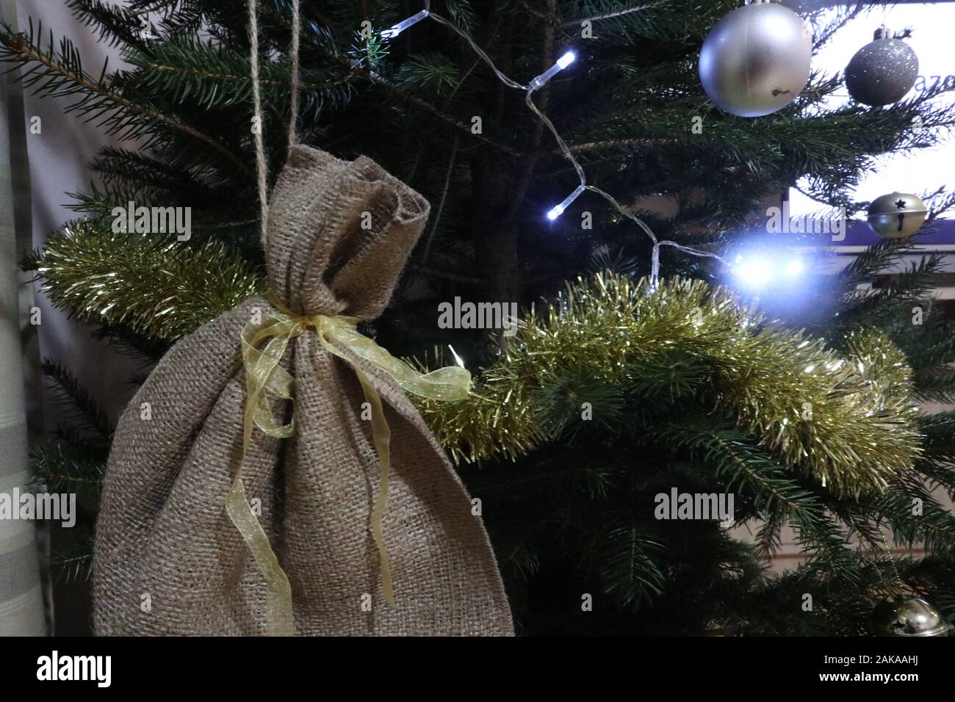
### Does the glitter silver ornament ball at <881, 70> measure wider than 1.5 cm across? Reply YES or NO.
YES.

### how long is the ribbon tail at <383, 479>
(in centimeters)
Approximately 9.9 cm.

### In this picture, how far from the camera is the hanging burlap gift bag, in centimeters?
Approximately 37.9 cm.

